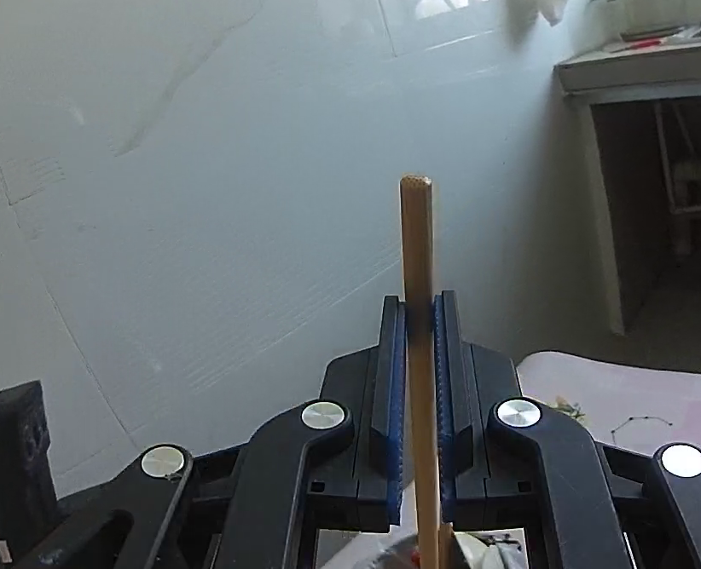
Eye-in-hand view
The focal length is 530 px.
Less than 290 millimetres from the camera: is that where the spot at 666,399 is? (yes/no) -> No.
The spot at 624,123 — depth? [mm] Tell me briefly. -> Maybe 1186 millimetres.
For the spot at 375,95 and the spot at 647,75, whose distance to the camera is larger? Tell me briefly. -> The spot at 647,75 is the more distant one.
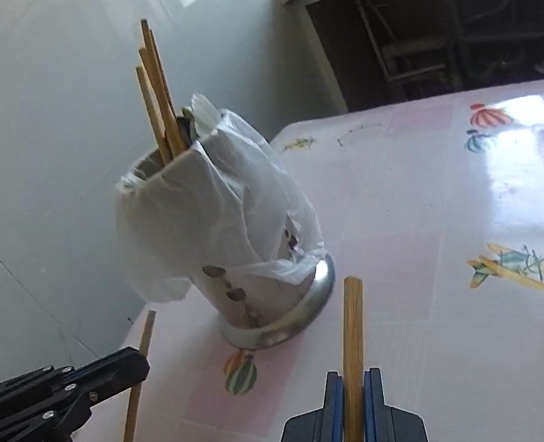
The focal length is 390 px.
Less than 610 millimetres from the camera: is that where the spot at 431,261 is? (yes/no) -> Yes.
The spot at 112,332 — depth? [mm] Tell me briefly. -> Maybe 663 millimetres.
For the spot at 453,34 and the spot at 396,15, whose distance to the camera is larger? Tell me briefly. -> The spot at 396,15 is the more distant one.
